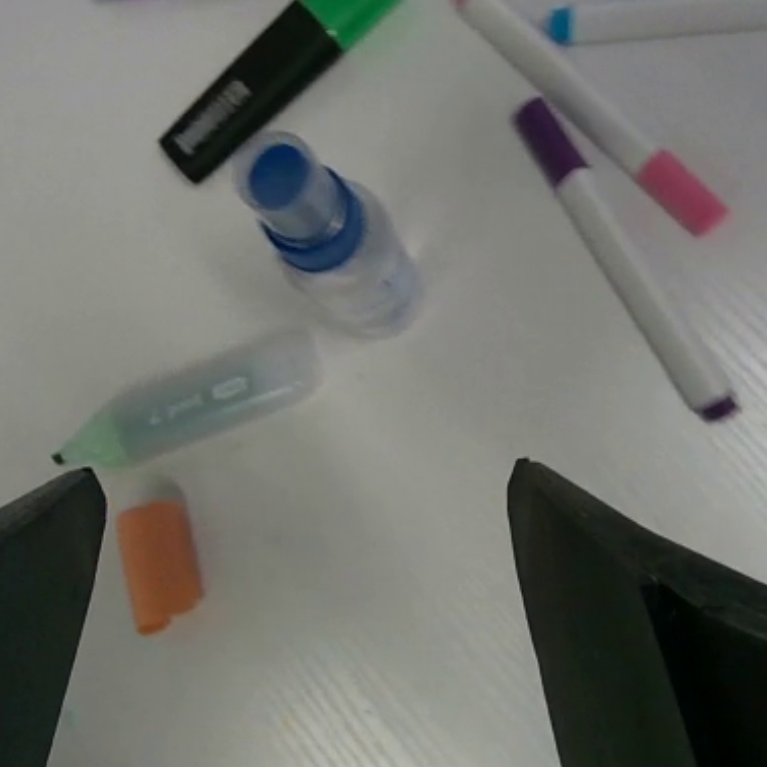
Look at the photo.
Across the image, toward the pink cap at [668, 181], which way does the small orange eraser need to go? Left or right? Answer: right
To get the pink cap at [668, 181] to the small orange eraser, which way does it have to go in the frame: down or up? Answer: down
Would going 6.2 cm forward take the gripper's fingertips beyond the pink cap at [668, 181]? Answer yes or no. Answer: no
